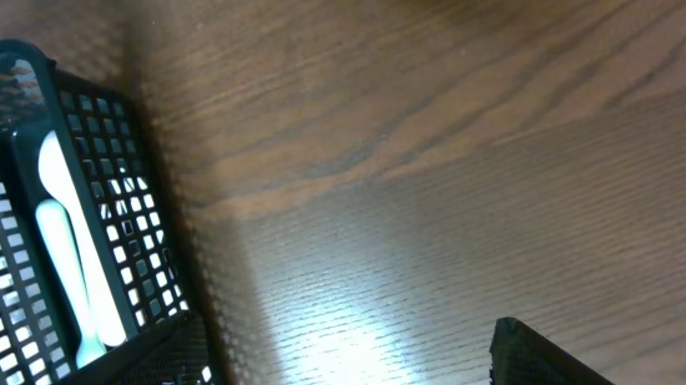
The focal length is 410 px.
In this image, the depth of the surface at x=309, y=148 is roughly 10.5 in.
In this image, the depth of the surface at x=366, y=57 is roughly 10.1 in.
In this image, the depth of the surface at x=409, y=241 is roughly 10.5 in.
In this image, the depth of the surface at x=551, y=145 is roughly 9.7 in.
